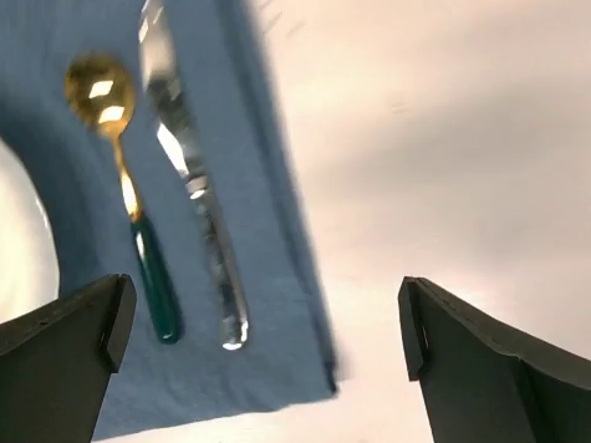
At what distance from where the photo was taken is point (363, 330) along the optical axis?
32.2 cm

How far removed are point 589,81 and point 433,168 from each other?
0.330ft

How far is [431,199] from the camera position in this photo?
0.303 metres

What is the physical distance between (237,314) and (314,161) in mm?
110

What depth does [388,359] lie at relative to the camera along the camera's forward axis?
0.325m

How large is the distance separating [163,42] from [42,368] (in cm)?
23.3

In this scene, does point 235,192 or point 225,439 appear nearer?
point 235,192

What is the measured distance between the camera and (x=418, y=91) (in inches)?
11.46

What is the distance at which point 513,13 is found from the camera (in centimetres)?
28.0

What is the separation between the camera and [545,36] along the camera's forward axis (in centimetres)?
28.2

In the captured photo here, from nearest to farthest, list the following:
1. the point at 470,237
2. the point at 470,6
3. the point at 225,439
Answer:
the point at 470,6 < the point at 470,237 < the point at 225,439

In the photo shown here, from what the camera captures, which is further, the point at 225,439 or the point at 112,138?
the point at 225,439

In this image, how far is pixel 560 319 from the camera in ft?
1.028

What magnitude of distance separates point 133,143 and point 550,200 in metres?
0.257

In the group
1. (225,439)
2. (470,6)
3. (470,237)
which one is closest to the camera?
(470,6)

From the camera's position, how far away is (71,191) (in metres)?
0.307

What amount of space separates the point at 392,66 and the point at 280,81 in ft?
0.219

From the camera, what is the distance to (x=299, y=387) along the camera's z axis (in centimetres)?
31.4

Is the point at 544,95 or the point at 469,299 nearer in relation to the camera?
the point at 544,95

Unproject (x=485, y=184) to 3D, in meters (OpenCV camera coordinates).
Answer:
(0.116, -0.022, 0.299)

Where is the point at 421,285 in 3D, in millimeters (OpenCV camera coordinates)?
(36, 18, 139)

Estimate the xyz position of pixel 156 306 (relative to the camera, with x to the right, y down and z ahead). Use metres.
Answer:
(-0.090, 0.055, 0.313)

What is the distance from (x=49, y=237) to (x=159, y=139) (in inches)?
3.38
